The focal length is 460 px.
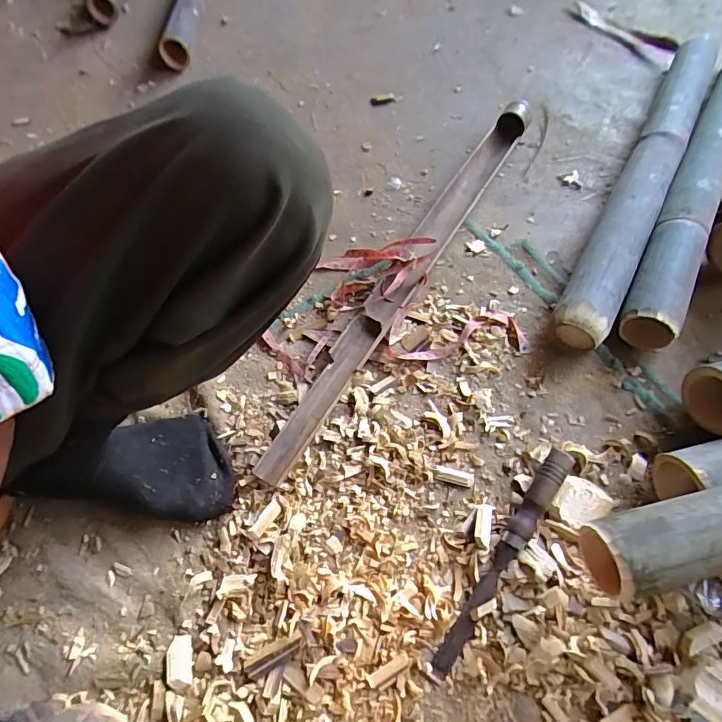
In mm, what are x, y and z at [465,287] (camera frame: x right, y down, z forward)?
(138, -97, 605)

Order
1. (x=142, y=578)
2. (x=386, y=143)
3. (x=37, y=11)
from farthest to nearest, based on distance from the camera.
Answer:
1. (x=37, y=11)
2. (x=386, y=143)
3. (x=142, y=578)

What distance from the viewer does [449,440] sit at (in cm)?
50.7

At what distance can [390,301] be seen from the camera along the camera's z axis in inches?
23.54

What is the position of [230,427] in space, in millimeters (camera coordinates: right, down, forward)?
(-151, 76, 529)

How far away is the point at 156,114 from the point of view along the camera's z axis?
0.723 feet

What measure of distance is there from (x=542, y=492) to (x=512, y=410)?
103 mm

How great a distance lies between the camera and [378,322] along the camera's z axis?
56.5 centimetres

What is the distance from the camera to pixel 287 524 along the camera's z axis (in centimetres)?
47.0

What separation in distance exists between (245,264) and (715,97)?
0.832m

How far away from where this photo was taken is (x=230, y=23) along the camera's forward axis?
93.1cm

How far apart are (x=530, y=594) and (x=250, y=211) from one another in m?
0.417

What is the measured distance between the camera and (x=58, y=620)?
446 millimetres

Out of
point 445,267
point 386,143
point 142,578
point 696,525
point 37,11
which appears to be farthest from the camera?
point 37,11

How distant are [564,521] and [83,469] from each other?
1.532 ft

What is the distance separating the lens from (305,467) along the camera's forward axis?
1.643ft

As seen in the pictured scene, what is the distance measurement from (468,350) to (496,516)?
0.633ft

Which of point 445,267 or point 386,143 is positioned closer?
point 445,267

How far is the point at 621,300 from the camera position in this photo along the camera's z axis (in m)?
0.529

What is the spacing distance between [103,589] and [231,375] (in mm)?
256

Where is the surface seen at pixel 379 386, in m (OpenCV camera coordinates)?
(0.022, 0.030, 0.543)

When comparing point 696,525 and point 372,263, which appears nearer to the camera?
point 696,525
